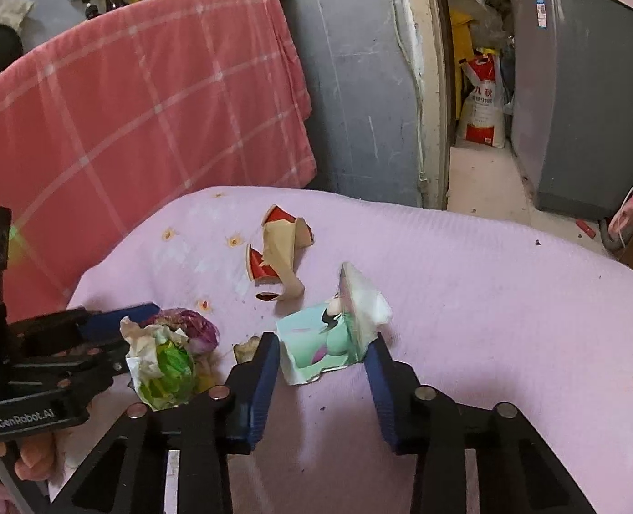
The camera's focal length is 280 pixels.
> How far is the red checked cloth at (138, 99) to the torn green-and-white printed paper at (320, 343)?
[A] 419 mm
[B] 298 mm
B
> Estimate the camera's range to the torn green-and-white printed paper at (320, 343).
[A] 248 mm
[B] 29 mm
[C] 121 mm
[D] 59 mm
C
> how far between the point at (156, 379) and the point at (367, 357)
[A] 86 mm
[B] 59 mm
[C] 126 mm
A
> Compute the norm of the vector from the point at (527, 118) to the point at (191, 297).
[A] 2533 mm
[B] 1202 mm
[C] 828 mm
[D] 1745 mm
B
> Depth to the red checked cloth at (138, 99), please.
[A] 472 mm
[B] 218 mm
B
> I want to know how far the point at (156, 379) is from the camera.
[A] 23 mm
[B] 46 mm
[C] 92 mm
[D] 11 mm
C
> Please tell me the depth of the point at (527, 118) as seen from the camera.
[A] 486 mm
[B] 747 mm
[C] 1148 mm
B
